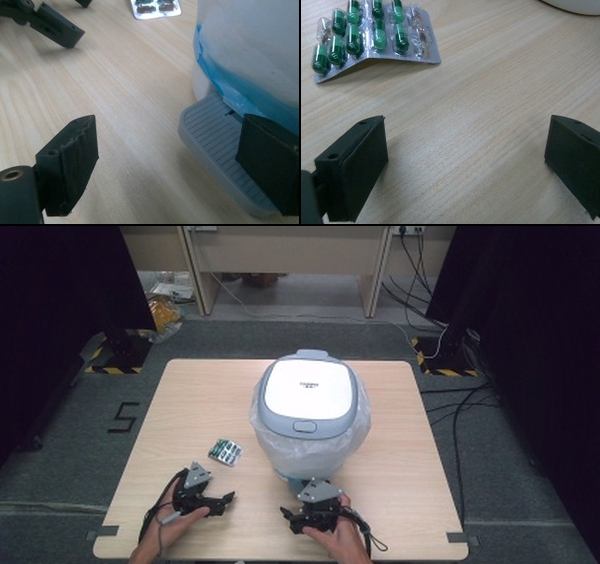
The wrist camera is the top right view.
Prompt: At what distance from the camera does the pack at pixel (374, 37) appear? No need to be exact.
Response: 12 centimeters

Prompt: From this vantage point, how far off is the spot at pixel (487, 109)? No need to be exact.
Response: 12 centimeters

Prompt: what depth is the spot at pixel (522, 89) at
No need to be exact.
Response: 13 centimeters

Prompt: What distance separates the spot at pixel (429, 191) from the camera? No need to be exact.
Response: 10 centimeters

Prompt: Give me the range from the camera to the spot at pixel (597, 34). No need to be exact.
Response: 15 centimeters

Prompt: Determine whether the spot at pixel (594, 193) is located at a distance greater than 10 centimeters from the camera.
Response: No

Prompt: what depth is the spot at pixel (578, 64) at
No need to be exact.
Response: 14 centimeters

